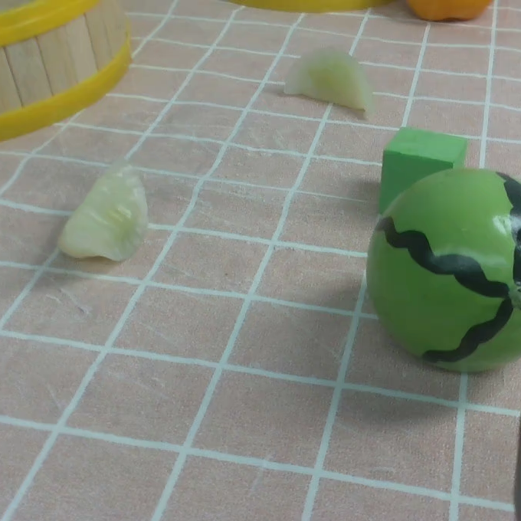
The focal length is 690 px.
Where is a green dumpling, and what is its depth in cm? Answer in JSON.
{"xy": [107, 218], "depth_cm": 32.1}
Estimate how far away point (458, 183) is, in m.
0.245
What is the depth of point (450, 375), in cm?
27.8
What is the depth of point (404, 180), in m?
0.334
